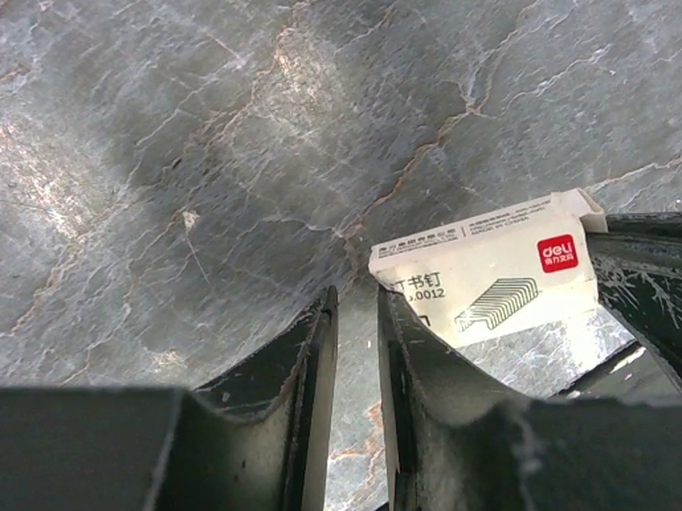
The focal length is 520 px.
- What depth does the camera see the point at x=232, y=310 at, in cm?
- About 14.6 cm from the camera.
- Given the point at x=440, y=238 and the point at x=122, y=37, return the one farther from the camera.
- My answer is the point at x=440, y=238.
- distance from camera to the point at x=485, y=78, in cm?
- Close to 14.5 cm.
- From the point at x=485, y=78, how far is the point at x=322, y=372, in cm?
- The distance is about 9.8 cm.
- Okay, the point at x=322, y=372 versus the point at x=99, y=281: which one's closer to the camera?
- The point at x=322, y=372, it seems.
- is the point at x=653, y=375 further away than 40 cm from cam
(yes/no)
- No.
